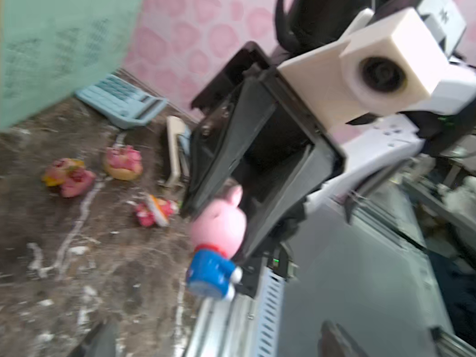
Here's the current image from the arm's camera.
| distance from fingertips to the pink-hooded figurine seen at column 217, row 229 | 2.1 inches |
